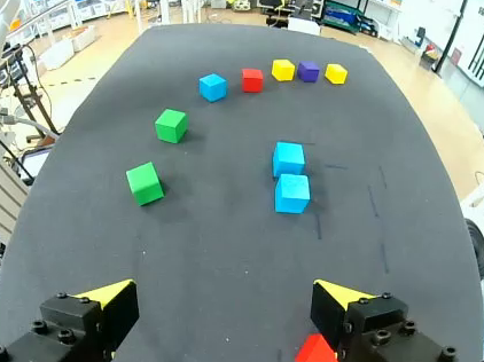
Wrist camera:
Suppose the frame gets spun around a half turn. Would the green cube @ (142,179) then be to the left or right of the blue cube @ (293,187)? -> right
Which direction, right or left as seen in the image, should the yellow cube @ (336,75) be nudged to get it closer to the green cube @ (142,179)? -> left
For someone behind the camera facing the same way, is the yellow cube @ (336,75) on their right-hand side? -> yes
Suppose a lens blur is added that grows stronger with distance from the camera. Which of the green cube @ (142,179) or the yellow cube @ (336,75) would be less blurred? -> the green cube
